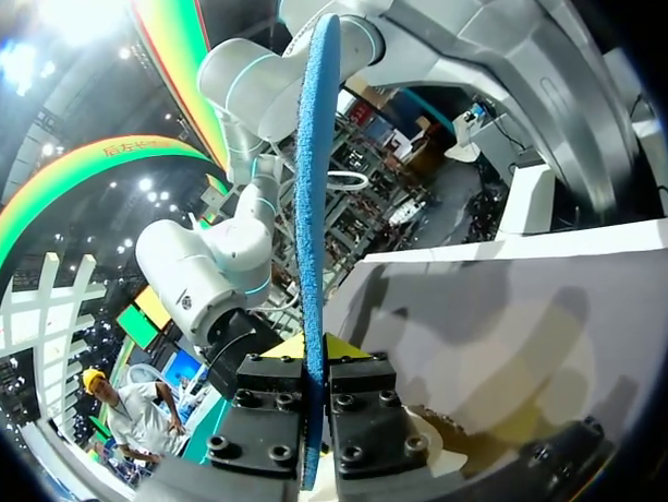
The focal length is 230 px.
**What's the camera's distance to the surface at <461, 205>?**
approximately 2003 millimeters

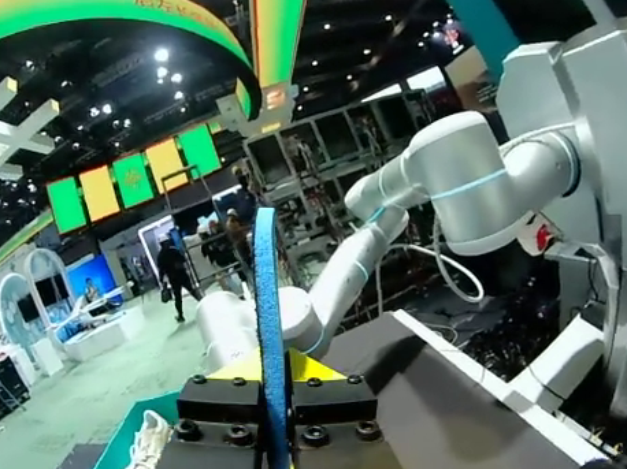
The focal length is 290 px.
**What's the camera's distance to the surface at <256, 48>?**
approximately 4712 millimeters

